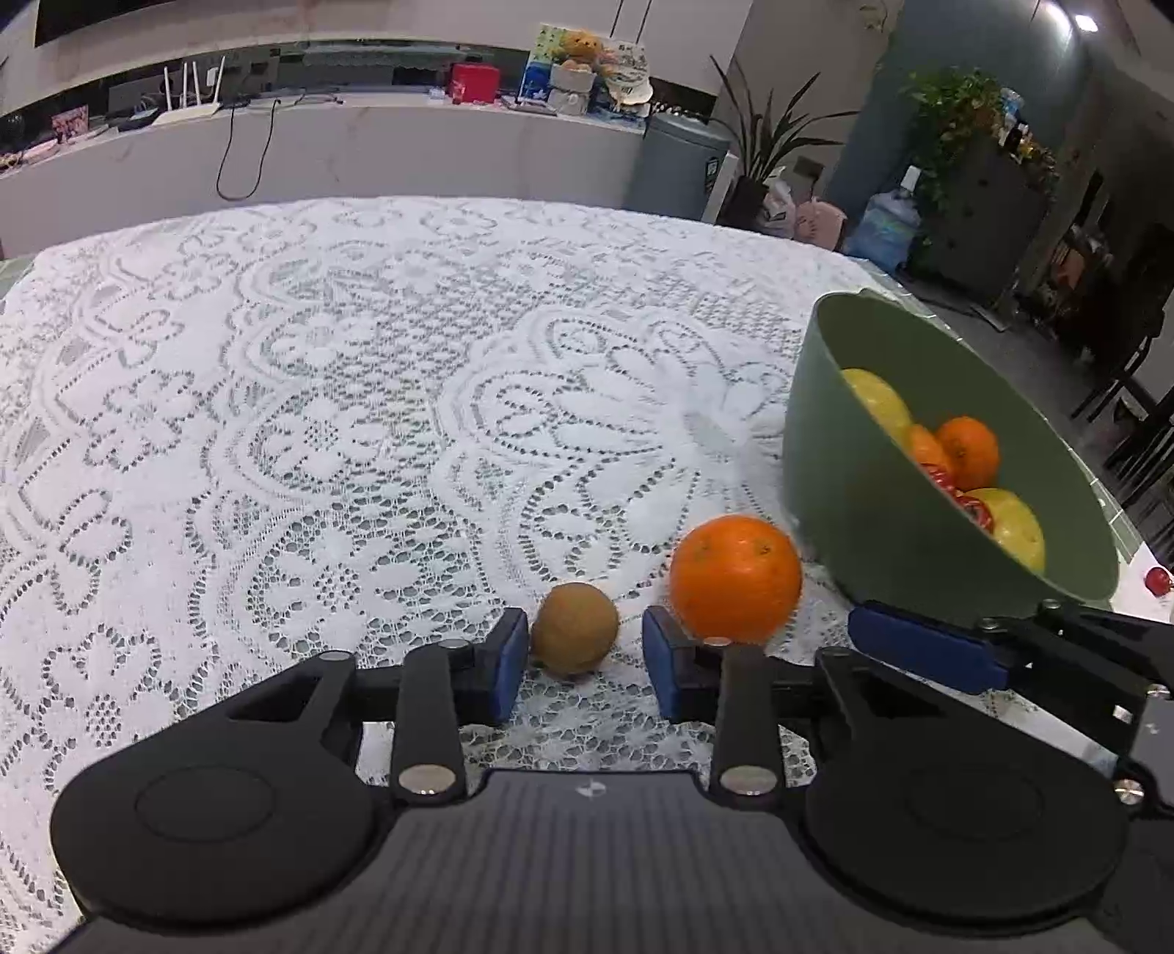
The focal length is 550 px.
How far away from the viewer does the small brown kiwi-like fruit sit?
5.7 inches.

Which sits further from the lens, the green bowl or the grey bin?
The grey bin.

Width of the small brown kiwi-like fruit please.
0.9 inches.

Find the distance between the grey bin seen at x=682, y=153 and the green bowl seen at x=890, y=538.
60.4 inches.

